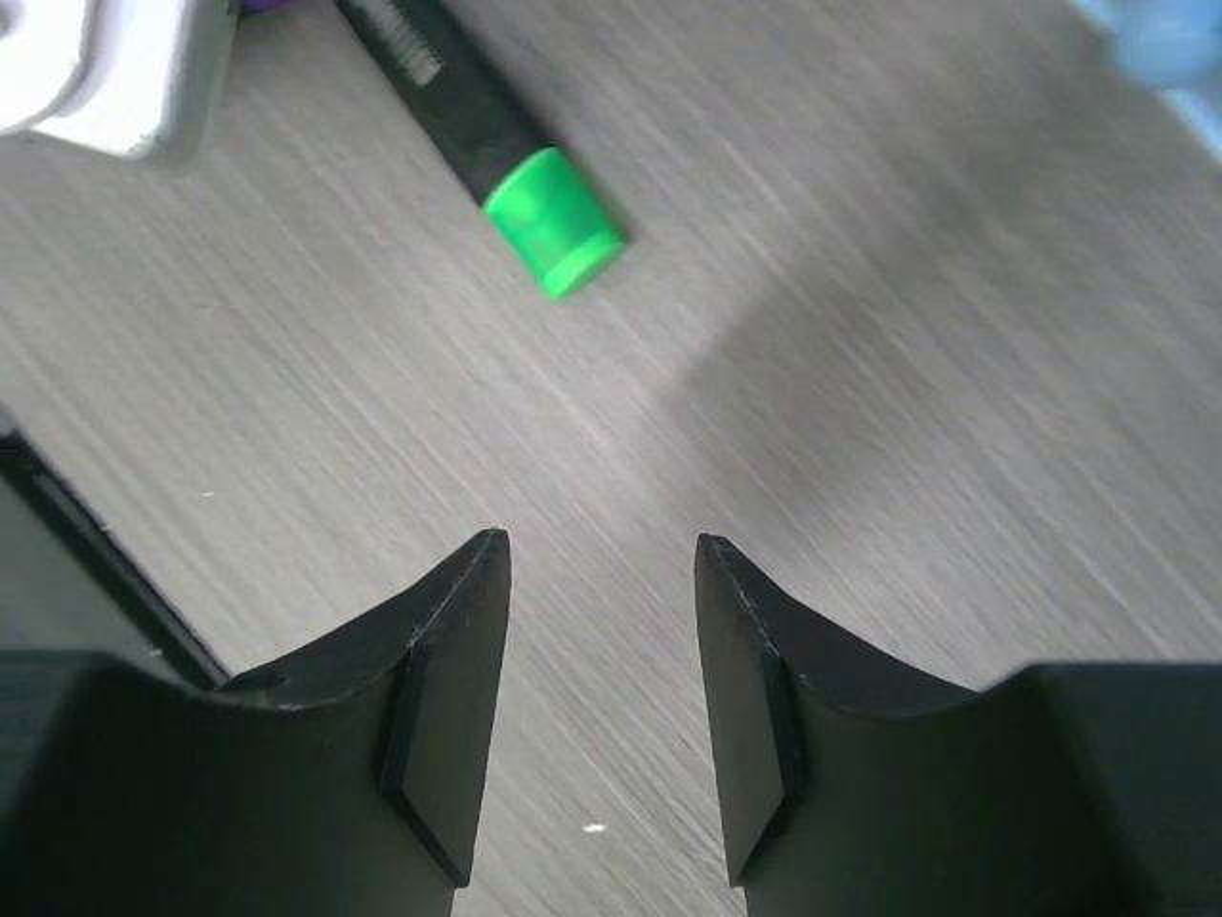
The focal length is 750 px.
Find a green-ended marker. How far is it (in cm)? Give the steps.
Location: (516, 172)
Opposite edges: (444, 154), (515, 100)
Size in the image = √((515 - 444)² + (154 - 100)²) = 89 px
Physical size ≈ 2.4 cm
Distance from the camera = focal length × physical size / size in the image = 750 × 2.4 / 89 = 20.2 cm
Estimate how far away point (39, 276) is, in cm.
28.1
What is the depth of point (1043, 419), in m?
0.191
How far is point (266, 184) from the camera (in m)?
0.240
